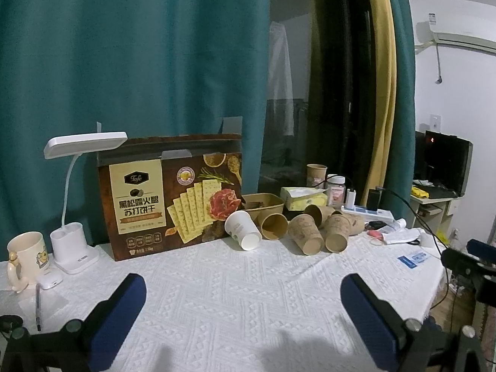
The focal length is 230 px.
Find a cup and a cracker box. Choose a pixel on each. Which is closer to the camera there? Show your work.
Cup: at (239, 225), depth ~ 55.2 cm
Cracker box: at (168, 191), depth ~ 48.7 cm
Comparison: 48.7 < 55.2
Closer to the camera: cracker box
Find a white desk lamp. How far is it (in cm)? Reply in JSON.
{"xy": [74, 254], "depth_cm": 42.0}
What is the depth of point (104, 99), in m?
0.431
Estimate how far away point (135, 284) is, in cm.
9.8
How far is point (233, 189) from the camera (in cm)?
57.6
